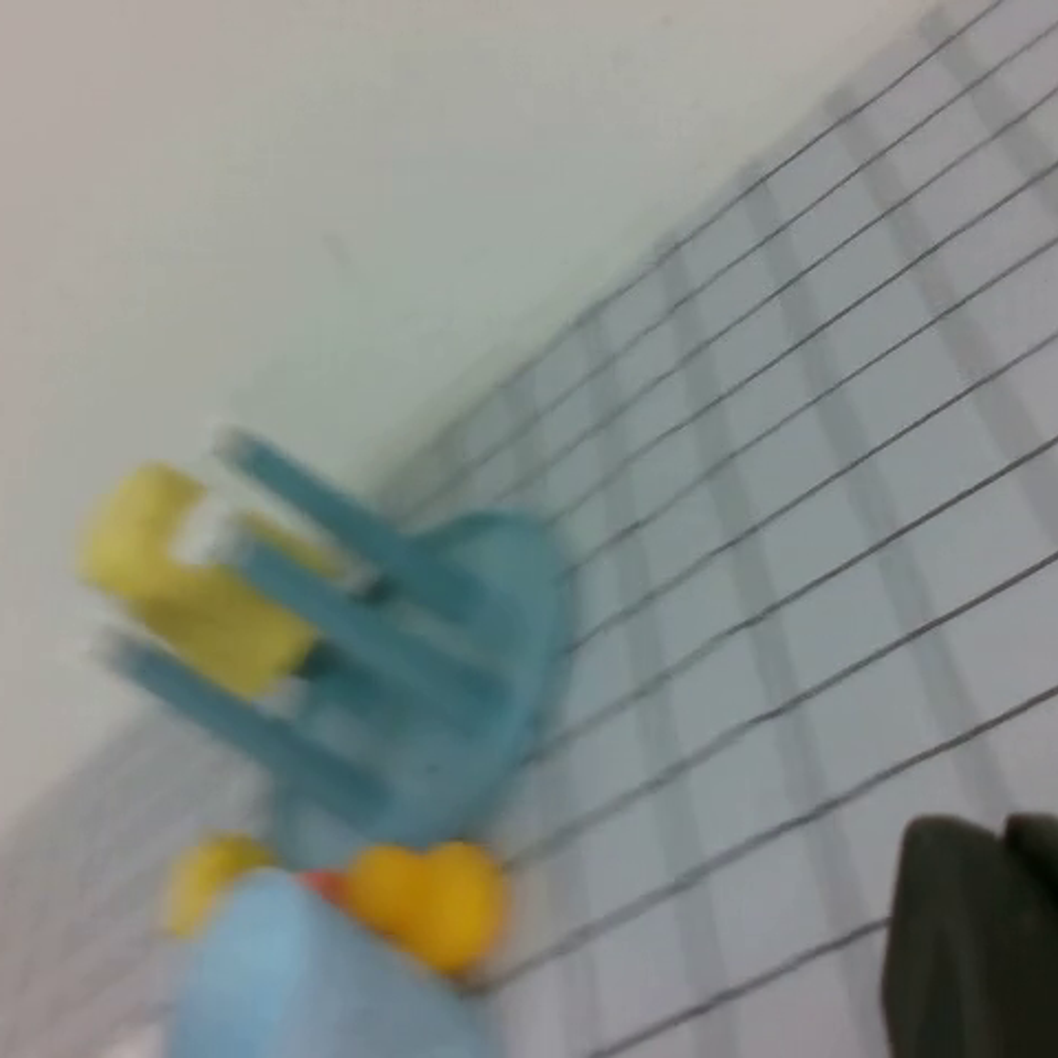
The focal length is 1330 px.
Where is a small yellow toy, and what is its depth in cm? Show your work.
Location: (245, 640)
Edges: (105, 500), (299, 660)
Size in pixels = √((299 − 105)² + (660 − 500)²) = 251 px
Real size ≈ 9.0 cm
Distance = focal length × real size ÷ size in pixels = 1330 × 9.0 ÷ 251 = 47.7 cm
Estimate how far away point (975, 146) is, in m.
0.453
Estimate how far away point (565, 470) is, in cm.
52.4
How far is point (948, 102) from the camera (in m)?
0.477
